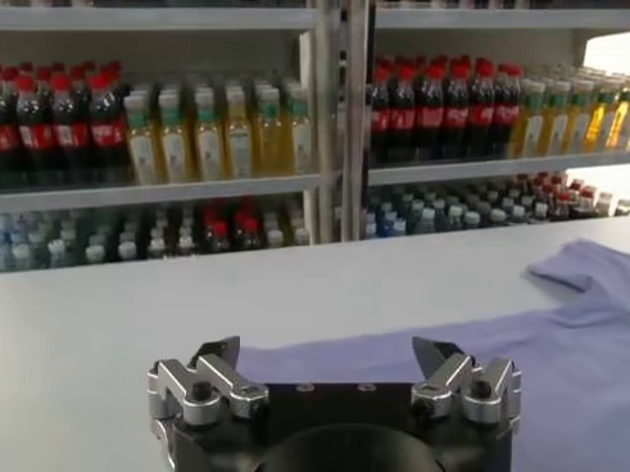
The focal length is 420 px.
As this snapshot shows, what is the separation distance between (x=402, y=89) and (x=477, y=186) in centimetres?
52.9

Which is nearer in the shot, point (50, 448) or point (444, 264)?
point (50, 448)

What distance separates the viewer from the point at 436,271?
17.99 inches

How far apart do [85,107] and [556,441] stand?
97.0 centimetres

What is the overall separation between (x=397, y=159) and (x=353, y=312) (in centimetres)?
76.1

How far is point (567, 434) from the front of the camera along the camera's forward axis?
0.885ft

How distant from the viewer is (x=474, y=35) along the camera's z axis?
4.420 ft

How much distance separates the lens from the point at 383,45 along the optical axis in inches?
50.51

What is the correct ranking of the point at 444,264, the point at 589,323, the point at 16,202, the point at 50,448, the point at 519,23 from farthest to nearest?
the point at 519,23
the point at 16,202
the point at 444,264
the point at 589,323
the point at 50,448

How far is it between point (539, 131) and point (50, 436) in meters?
1.233

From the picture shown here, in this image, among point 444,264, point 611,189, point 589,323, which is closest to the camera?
point 589,323

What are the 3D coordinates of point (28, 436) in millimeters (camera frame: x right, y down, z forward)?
(-185, 130, 263)

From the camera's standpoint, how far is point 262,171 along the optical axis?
1012 millimetres

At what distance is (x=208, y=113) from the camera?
936 mm

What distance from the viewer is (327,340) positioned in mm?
354

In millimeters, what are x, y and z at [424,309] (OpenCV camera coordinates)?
(101, 68, 393)

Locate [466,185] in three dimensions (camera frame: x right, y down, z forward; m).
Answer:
(0.496, -0.165, 1.407)

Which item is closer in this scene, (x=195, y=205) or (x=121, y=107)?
(x=121, y=107)

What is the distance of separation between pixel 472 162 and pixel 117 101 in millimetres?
863

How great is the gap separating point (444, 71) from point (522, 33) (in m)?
0.538

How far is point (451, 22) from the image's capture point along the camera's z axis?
97.7 cm

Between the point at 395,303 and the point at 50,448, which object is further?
the point at 395,303

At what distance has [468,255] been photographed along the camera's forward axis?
1.610 feet
